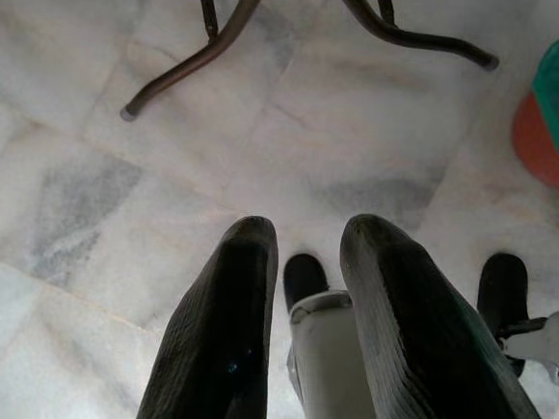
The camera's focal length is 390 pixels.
What's the z-distance of the floor at (86,164) from the camera? [mm] A rough figure will do. Tell me briefly.
In this image, the depth of the floor at (86,164) is roughly 698 millimeters.
What's the z-distance of pixel (282,54) from the camera? [mm] A rough figure will do. Tell me briefly.
In this image, the depth of pixel (282,54) is roughly 689 millimeters.
What's the z-distance of pixel (268,134) from the camera? [mm] A rough figure will do. Tell me briefly.
In this image, the depth of pixel (268,134) is roughly 682 millimeters.
What's the z-distance of pixel (224,207) from the camera? [mm] A rough figure will do. Tell me briefly.
In this image, the depth of pixel (224,207) is roughly 677 millimeters.
What's the z-distance of pixel (84,163) from the camera? [mm] A rough figure will do. Tell me briefly.
In this image, the depth of pixel (84,163) is roughly 698 millimeters.
